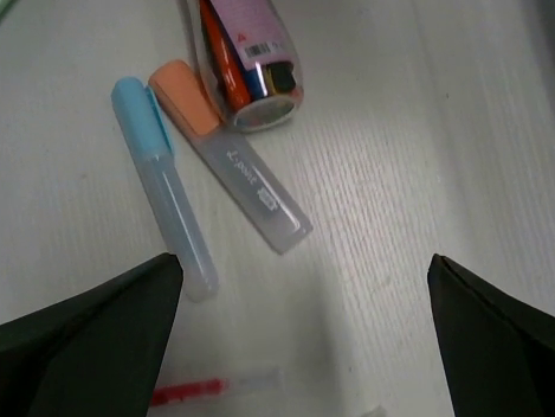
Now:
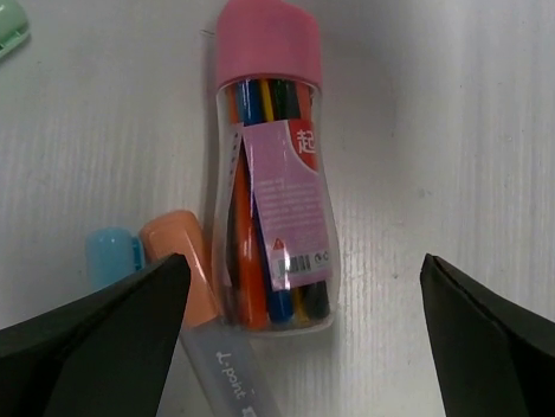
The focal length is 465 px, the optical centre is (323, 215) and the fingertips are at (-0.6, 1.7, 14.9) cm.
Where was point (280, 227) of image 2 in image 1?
[239, 26]
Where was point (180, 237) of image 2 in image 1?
[179, 79]
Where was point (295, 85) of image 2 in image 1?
out of view
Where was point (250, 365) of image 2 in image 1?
[254, 158]
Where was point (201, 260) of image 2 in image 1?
[199, 89]
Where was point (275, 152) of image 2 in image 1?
out of view
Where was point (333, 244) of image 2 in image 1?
[287, 40]
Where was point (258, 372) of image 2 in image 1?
[261, 162]
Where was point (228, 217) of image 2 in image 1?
[203, 37]
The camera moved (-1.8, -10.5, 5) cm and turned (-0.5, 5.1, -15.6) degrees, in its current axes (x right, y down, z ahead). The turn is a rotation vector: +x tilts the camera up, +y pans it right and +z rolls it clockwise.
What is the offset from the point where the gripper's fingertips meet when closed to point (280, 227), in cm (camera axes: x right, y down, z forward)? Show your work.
In image 1: (239, 26)
Lens distortion: small
With the camera's turn undone = (239, 26) rotated by (0.5, -5.1, 15.6) degrees = (252, -3)
Disparity in y = -3 - 227 = -230 px
Pixels from centre = -3 - 215 = -218 px
Depth = (focal length * move down - pixels from centre * move ahead) / disparity = (465 * (-10.5) - (-218) * 5) / (-230) = (-4882.5 - (-1090)) / (-230) = -3792.5 / (-230) = 16.5 cm
Right of the camera = (x - centre x) * depth / focal length = (280 - 323) * 16.5 / 465 = -1.5 cm
Down from the camera = (y - centre y) * depth / focal length = (227 - 215) * 16.5 / 465 = 0.4 cm
From the fingertips = (right, down, depth) - fingertips = (-1.5, 0.4, 16.5) - (-0.6, 1.7, 14.9) = (-0.9, -1.3, 1.6) cm
Between the fingers? no
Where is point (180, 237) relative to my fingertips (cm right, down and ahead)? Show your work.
In image 1: (179, 79)
Lens distortion: small
With the camera's turn undone = (179, 79) rotated by (0.5, -5.1, 15.6) degrees = (177, 30)
Disparity in y = 30 - 237 = -207 px
Pixels from centre = 30 - 215 = -185 px
Depth = (focal length * move down - pixels from centre * move ahead) / disparity = (465 * (-10.5) - (-185) * 5) / (-207) = (-4882.5 - (-925)) / (-207) = -3957.5 / (-207) = 19.1 cm
Right of the camera = (x - centre x) * depth / focal length = (180 - 323) * 19.1 / 465 = -5.9 cm
Down from the camera = (y - centre y) * depth / focal length = (237 - 215) * 19.1 / 465 = 0.9 cm
From the fingertips = (right, down, depth) - fingertips = (-5.9, 0.9, 19.1) - (-0.6, 1.7, 14.9) = (-5.3, -0.8, 4.2) cm
Between the fingers? no
